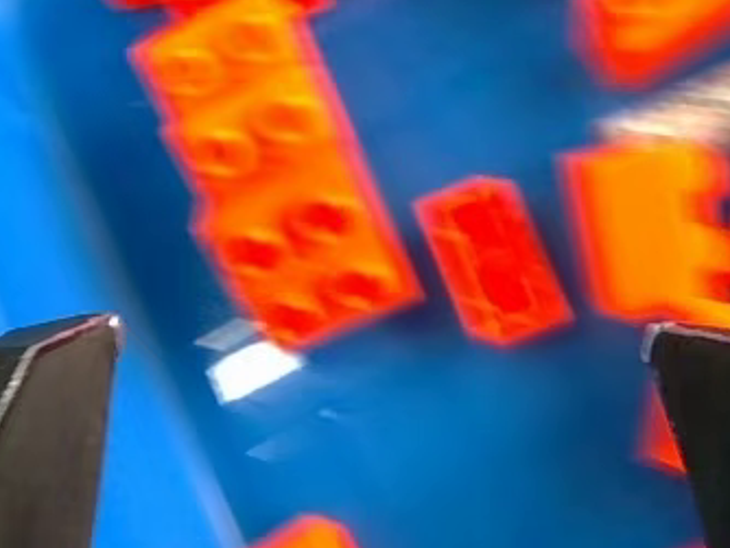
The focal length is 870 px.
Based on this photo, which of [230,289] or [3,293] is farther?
[230,289]

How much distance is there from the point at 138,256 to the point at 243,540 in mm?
67

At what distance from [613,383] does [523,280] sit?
2.6cm

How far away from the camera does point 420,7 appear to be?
19.6 centimetres

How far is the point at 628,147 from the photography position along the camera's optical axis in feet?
0.545

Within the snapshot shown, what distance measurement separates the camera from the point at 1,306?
0.142 metres

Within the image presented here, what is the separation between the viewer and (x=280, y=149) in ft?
0.540

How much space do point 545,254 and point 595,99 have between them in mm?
34

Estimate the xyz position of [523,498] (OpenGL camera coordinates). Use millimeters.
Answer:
(30, -42, -161)

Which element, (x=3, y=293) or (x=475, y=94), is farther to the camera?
(x=475, y=94)

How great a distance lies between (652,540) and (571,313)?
0.146 feet

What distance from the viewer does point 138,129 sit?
0.202m

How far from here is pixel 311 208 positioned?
0.521ft

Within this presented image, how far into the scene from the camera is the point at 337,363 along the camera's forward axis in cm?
17.5

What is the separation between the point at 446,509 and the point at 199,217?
8.3 centimetres

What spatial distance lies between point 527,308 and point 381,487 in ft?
0.146

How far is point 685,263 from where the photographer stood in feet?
0.493

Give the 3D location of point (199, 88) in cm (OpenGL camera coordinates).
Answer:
(-3.2, 3.6, -16.8)

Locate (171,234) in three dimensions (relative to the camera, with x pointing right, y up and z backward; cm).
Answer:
(-4.3, 0.9, -19.2)

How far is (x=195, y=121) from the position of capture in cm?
16.8
